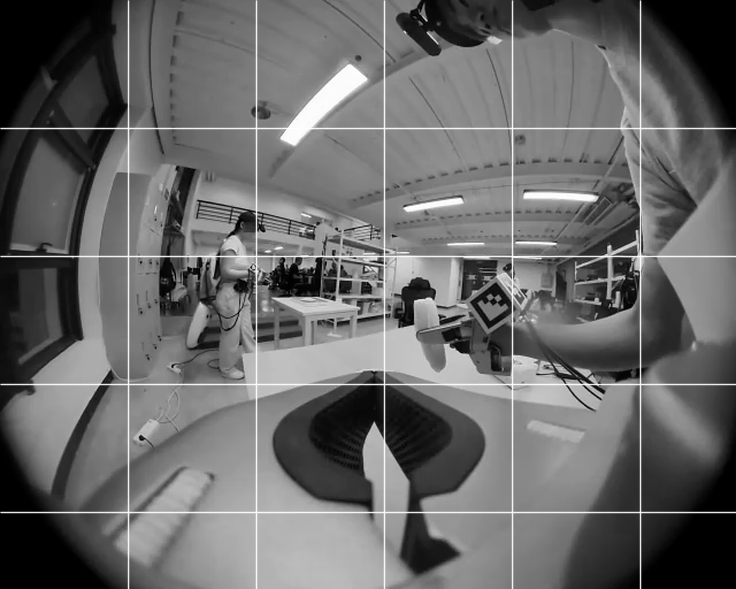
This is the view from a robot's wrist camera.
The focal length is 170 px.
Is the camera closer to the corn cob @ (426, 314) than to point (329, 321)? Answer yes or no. yes
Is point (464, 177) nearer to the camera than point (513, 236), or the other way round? Looks like point (464, 177).
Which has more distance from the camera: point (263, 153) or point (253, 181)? It's point (253, 181).
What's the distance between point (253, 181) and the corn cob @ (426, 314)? Around 3.61 meters.
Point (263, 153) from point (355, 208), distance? Roughly 2.16 meters.
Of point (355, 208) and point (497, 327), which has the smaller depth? Should be point (497, 327).
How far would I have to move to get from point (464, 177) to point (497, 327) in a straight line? Roughly 2.95 meters in a straight line.
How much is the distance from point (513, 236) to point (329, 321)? 5.67 meters or so.
